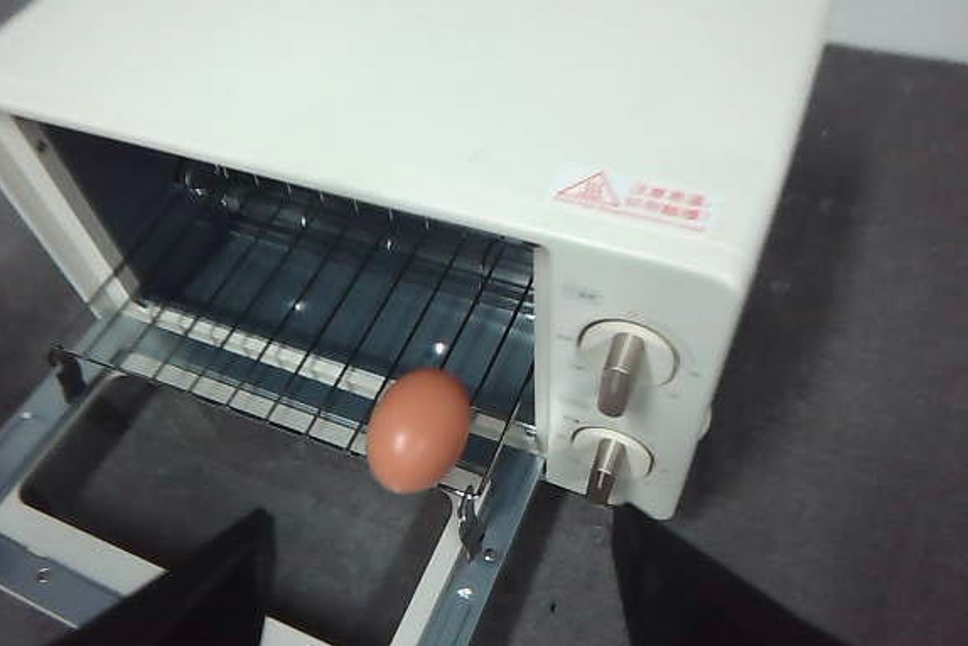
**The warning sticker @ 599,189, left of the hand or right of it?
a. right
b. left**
a

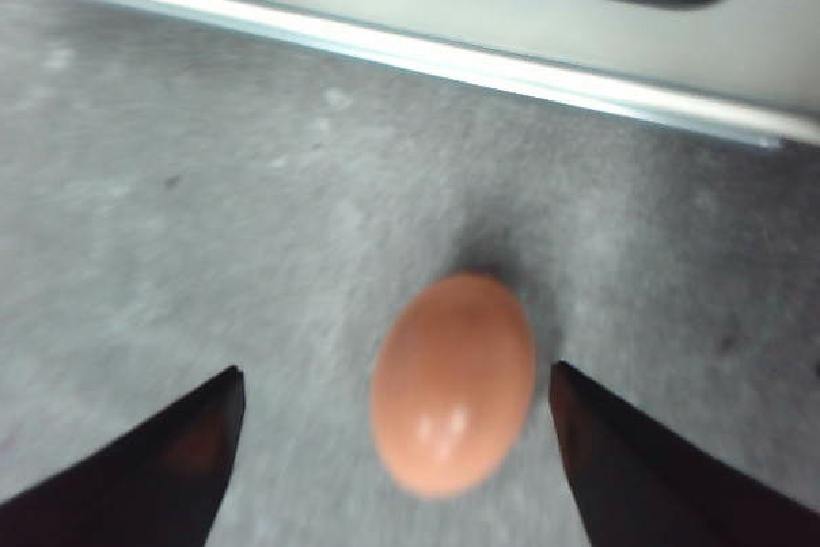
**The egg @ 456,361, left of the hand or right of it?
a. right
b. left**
a

